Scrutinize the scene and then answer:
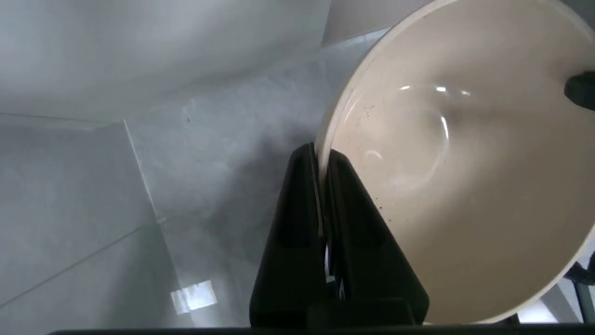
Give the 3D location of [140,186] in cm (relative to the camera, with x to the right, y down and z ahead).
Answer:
(-35.1, 3.1, 67.5)

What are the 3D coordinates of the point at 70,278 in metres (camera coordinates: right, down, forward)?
(-0.340, 0.159, 0.446)

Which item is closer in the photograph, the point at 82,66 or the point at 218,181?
the point at 82,66

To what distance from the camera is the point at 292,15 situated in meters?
0.29

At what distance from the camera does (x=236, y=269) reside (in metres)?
0.71

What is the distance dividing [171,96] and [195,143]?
8.76 inches

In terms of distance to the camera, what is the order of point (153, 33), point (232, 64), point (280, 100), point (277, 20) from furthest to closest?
point (280, 100), point (232, 64), point (277, 20), point (153, 33)

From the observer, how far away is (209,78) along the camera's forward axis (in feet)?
1.38

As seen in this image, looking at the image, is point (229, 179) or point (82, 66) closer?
point (82, 66)

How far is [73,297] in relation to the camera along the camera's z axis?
1.455ft

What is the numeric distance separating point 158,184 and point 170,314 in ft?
0.95

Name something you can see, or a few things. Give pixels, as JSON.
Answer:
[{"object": "cream bowl", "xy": [465, 158]}]

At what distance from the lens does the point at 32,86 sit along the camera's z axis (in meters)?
0.27

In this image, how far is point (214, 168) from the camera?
0.68 metres

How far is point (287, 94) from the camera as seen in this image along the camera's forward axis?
2.173 ft

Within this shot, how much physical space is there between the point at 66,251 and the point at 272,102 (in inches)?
18.03

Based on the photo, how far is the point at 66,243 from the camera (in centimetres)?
46.0

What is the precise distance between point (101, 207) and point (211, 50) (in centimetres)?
40.3
